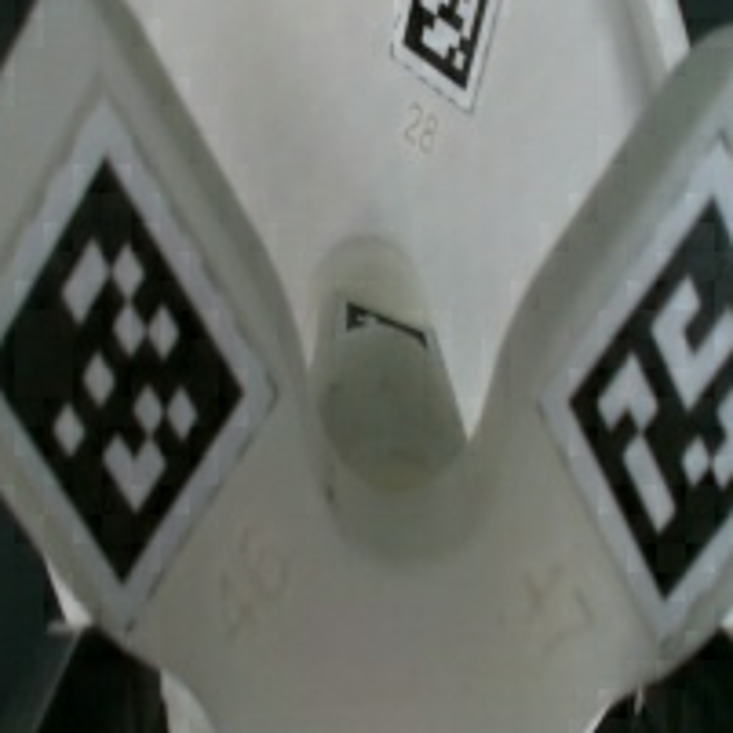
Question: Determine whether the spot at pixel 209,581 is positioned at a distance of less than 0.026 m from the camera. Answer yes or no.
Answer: No.

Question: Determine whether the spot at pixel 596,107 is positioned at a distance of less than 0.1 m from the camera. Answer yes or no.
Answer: No.

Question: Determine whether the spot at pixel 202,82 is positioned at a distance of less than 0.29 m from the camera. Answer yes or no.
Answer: Yes.

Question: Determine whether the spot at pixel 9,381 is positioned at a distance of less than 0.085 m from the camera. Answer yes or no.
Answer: Yes.

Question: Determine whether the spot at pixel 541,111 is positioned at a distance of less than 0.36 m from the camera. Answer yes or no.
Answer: Yes.

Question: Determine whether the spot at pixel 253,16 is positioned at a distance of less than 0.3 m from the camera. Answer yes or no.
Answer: Yes.

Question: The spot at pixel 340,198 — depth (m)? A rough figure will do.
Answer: 0.17 m or so.

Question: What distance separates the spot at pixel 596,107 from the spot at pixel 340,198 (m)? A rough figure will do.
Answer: Best guess: 0.08 m.

